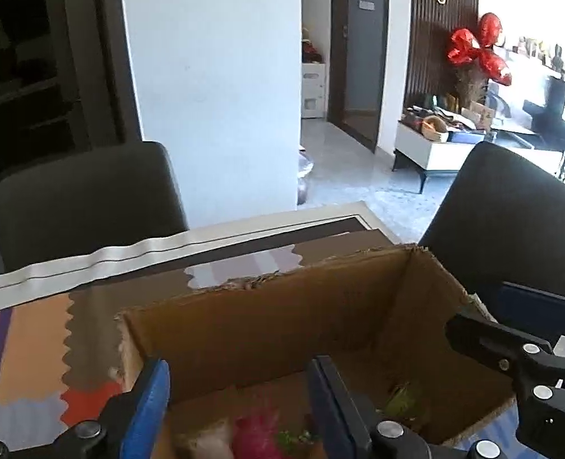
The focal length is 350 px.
> What distance separates the point at column 40, row 64 from the camera, in m?
Somewhere near 2.240 metres.
> Could you estimate how far the point at column 56, row 325 is from the camera, in m?
I'd say 0.359 metres.
> At what distance from the camera does the point at column 413, row 297 appear, in m?
It's roughly 0.278 metres from the lens.
> Let me know the depth of the point at column 456, row 411. I need it in m.
The point at column 456, row 411 sits about 0.232 metres away.
